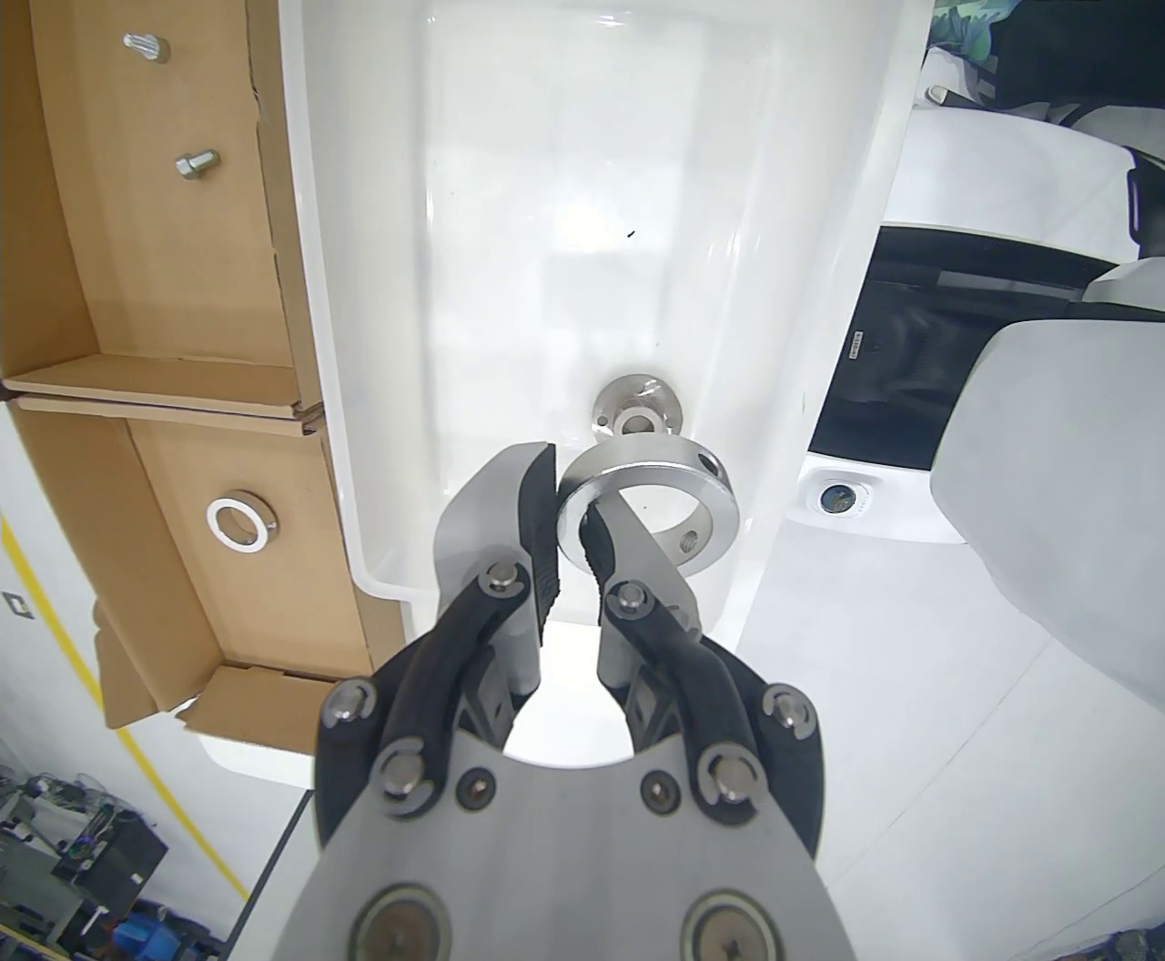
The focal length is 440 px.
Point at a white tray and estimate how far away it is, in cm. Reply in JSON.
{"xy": [543, 201], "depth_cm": 22.8}
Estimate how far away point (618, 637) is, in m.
0.086
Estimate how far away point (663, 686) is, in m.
0.076
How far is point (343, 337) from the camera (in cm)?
19.5
